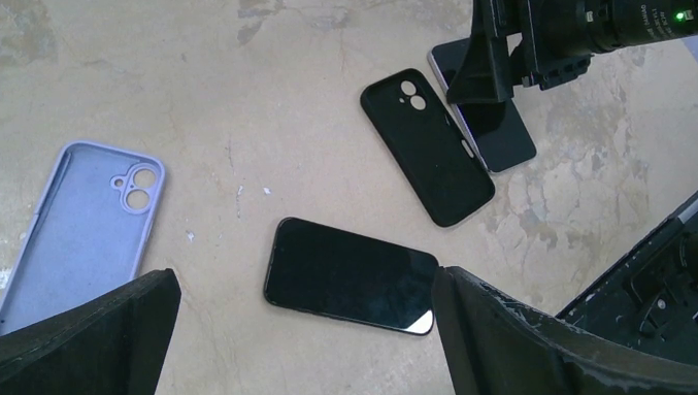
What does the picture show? Two phones with dark screens and two phone cases, one lavender and one black, lie on a worn beige surface, with black gripper parts at the edges.
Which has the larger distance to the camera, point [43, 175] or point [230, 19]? point [230, 19]
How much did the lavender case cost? Can't tell from the photo.
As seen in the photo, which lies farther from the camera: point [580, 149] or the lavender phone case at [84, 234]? point [580, 149]
